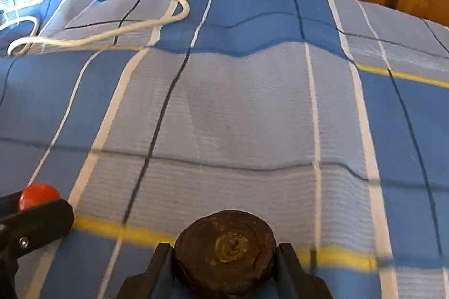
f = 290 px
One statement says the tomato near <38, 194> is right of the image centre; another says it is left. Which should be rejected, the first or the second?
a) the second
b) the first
b
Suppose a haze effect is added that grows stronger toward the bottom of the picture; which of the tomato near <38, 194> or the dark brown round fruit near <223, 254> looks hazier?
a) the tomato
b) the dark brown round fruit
b
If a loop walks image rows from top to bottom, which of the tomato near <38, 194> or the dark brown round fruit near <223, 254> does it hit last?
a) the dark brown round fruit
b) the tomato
a
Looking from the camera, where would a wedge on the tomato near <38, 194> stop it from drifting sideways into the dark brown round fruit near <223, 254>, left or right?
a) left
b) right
b
